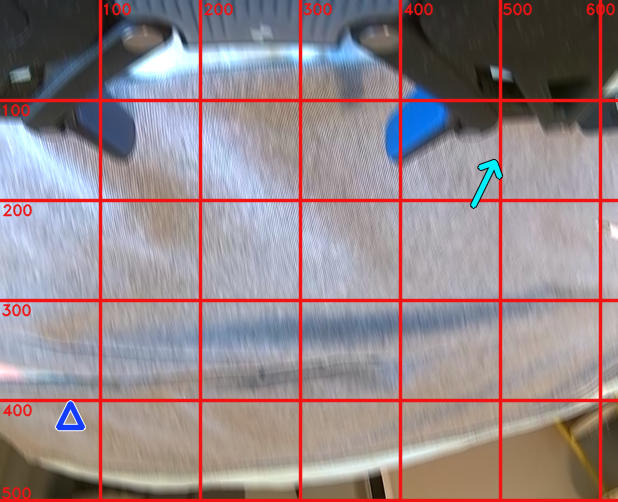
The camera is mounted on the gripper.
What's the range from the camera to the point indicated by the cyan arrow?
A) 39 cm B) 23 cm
B
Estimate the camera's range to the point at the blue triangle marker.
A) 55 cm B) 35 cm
B
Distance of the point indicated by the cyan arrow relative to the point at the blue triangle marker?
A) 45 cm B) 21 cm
A
